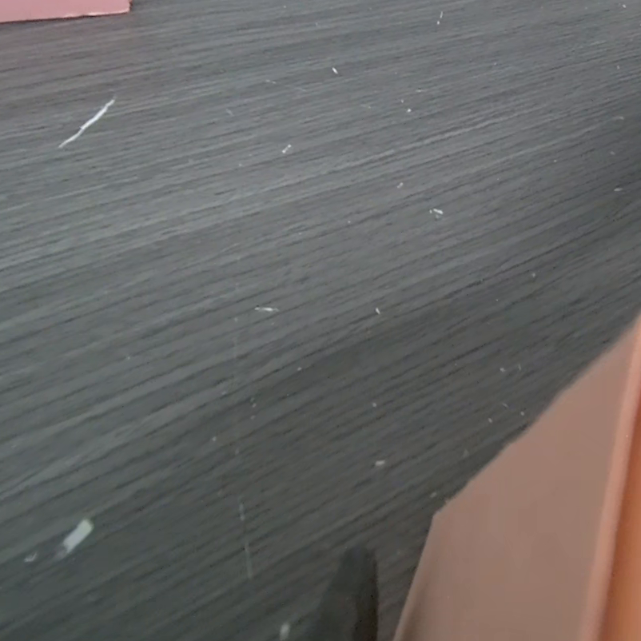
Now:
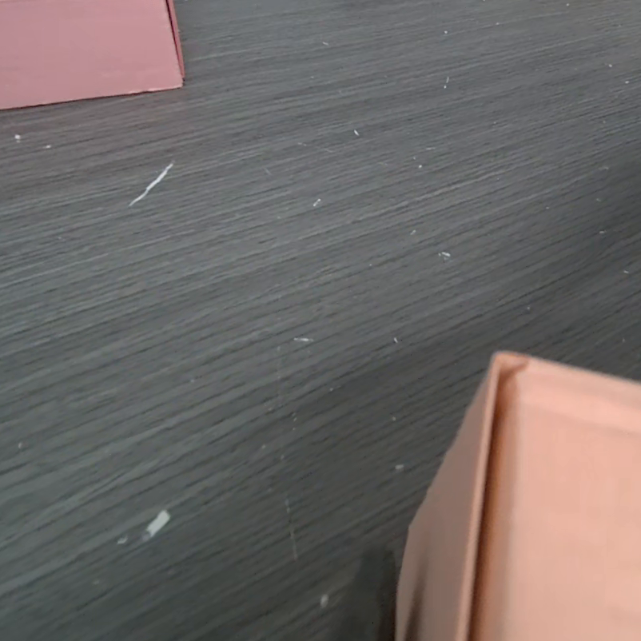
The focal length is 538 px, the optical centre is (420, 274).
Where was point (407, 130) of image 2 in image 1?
[394, 69]
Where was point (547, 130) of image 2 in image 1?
[554, 74]
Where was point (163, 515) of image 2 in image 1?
[84, 525]
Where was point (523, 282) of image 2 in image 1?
[527, 245]
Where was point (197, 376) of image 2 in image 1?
[135, 353]
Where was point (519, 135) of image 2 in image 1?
[522, 78]
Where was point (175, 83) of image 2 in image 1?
[121, 7]
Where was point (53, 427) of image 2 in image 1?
out of view
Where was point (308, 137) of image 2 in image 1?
[279, 74]
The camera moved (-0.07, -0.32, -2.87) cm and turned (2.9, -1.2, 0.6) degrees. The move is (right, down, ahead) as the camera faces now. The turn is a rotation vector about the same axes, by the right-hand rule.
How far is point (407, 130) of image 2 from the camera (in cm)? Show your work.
In image 1: (394, 69)
Lens distortion: small, but non-square pixels can throw off triangulation
Estimated depth ≈ 24.0 cm
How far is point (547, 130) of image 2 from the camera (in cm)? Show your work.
In image 1: (554, 74)
Lens distortion: small, but non-square pixels can throw off triangulation
Estimated depth ≈ 25.4 cm
